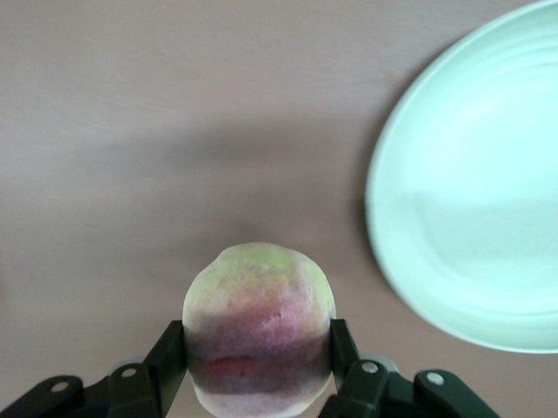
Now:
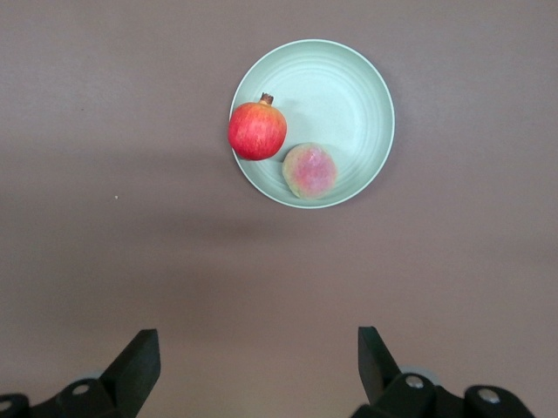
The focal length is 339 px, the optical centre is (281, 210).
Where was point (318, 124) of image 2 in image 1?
[544, 180]
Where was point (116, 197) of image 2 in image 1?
hidden
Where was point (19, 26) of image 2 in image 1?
out of view
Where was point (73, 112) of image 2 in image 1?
[74, 234]
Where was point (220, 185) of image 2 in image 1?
[348, 316]
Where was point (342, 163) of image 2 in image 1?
out of view
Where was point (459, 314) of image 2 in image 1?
out of view
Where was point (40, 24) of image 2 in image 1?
out of view
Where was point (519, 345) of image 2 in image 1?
out of view
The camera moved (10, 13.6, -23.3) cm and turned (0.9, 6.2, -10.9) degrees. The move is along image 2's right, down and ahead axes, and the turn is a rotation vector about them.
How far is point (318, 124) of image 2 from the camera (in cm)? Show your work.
In image 1: (544, 180)
Lens distortion: small
With the camera's turn undone = (544, 180) rotated by (-0.9, -6.2, 10.9) degrees = (490, 231)
Shift in x = 490 - 318 = 172 px
Pixels from centre = 490 - 281 = 209 px
Depth = (focal length * move right - pixels from centre * move ahead) / shift = (339 * 10 - 209 * (-23.3)) / 172 = (3390 - (-4869.7)) / 172 = 8259.7 / 172 = 48.0 cm
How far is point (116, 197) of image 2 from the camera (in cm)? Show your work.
In image 1: hidden, so can't triangulate
Depth by eye ~ 53.2 cm
